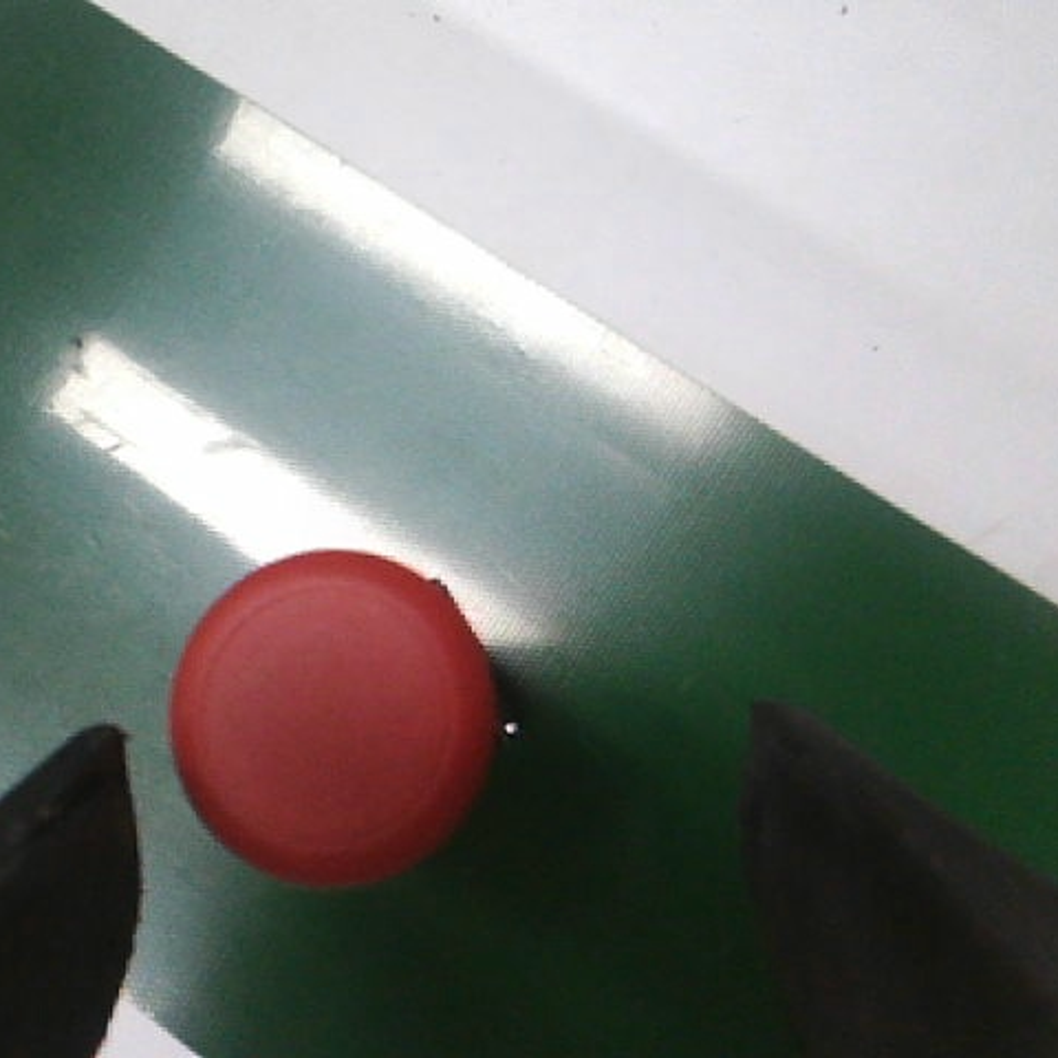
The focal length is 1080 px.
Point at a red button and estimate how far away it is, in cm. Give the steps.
Pixel: (331, 693)
Edges: (260, 864), (408, 568)
Size in the image = √((408 - 260)² + (864 - 568)²) = 331 px
True size ≈ 3.5 cm
Depth = focal length · true size / size in the image = 1080 · 3.5 / 331 = 11.4 cm
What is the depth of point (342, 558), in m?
0.123
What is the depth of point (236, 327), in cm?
20.6
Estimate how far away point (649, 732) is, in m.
0.190
